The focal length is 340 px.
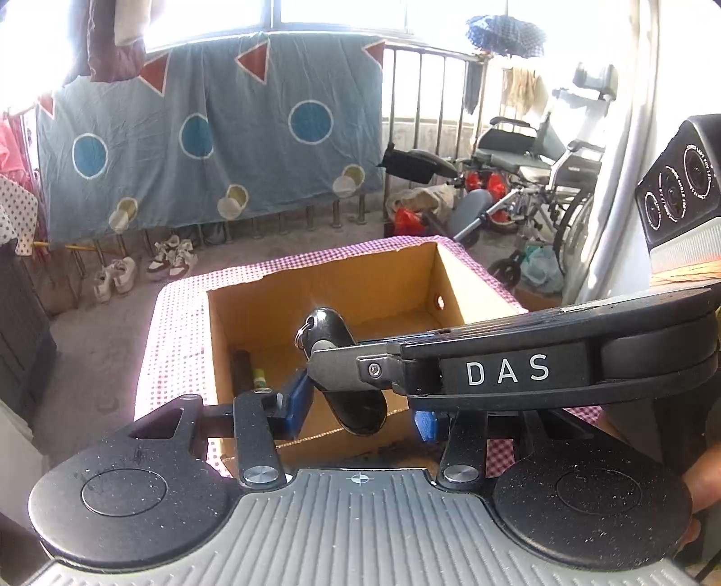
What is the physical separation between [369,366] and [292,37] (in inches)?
58.93

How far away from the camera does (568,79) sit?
1216 millimetres

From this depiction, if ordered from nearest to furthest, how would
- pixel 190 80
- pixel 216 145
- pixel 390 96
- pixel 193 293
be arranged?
pixel 193 293
pixel 190 80
pixel 216 145
pixel 390 96

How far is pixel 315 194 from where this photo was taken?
1.540 meters

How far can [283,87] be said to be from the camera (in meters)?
1.196

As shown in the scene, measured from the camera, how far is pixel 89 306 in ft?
3.716

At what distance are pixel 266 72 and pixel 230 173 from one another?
472 mm

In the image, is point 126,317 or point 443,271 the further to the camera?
point 126,317

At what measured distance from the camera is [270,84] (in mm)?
1172

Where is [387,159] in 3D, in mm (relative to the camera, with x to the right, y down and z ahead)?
(93, -506, 1164)

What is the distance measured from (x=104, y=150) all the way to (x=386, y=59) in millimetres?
1330

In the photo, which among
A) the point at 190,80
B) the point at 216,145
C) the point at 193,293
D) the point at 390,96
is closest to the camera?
the point at 193,293

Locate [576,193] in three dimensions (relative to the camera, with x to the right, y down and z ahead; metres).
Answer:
(0.856, -0.417, 1.109)

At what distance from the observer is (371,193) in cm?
168.9

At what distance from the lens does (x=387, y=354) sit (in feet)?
0.318

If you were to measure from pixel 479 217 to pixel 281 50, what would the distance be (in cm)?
104.3

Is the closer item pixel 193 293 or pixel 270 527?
pixel 270 527

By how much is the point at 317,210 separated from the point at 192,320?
129.5 centimetres

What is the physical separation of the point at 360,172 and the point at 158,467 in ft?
5.331

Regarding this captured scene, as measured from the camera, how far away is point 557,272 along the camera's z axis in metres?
1.196

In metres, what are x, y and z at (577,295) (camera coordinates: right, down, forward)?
(0.828, -0.008, 1.110)

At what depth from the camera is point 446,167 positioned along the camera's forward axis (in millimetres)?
1174

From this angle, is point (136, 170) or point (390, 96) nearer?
point (136, 170)
